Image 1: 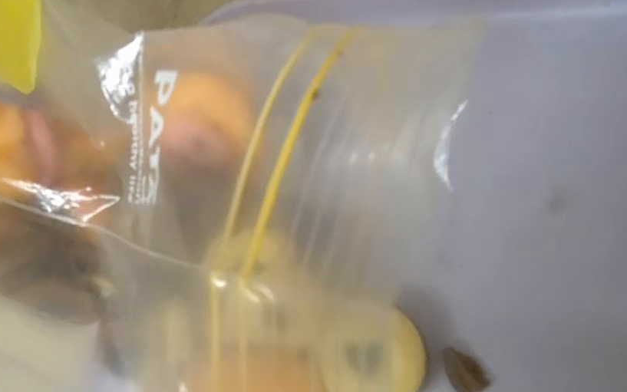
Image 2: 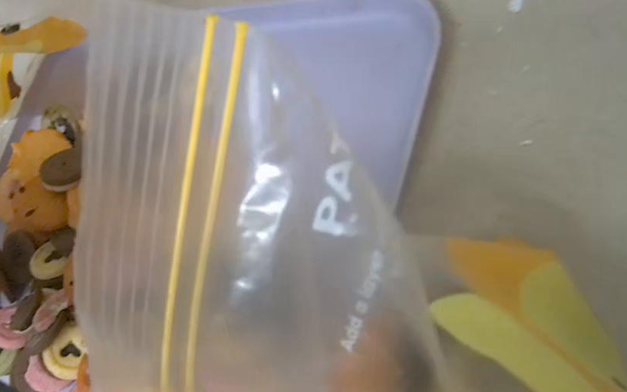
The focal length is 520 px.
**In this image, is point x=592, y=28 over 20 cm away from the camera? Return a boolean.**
True

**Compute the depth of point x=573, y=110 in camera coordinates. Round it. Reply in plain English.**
In camera coordinates, point x=573, y=110 has a depth of 25 cm.

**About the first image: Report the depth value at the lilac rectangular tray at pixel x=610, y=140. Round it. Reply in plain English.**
The lilac rectangular tray at pixel x=610, y=140 has a depth from the camera of 16 cm.

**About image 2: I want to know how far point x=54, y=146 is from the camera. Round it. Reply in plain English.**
Measured from the camera, point x=54, y=146 is 30 cm away.

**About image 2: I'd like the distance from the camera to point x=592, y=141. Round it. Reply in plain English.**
The image puts point x=592, y=141 at a depth of 25 cm.

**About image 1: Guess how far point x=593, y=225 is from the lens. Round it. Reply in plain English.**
Judging by eye, point x=593, y=225 is 15 cm from the camera.

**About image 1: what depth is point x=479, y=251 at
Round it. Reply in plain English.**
In camera coordinates, point x=479, y=251 has a depth of 16 cm.

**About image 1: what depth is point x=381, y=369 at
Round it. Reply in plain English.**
Relative to the camera, point x=381, y=369 sits at a depth of 16 cm.

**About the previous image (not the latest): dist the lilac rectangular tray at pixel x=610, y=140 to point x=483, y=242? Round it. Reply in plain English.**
The 3D distance between the lilac rectangular tray at pixel x=610, y=140 and point x=483, y=242 comes to 3 cm.

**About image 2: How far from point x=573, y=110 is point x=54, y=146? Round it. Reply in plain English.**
The segment joining point x=54, y=146 and point x=573, y=110 has a length of 26 cm.

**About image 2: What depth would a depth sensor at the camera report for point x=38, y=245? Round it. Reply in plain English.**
Seen from the camera, point x=38, y=245 lies at a depth of 28 cm.

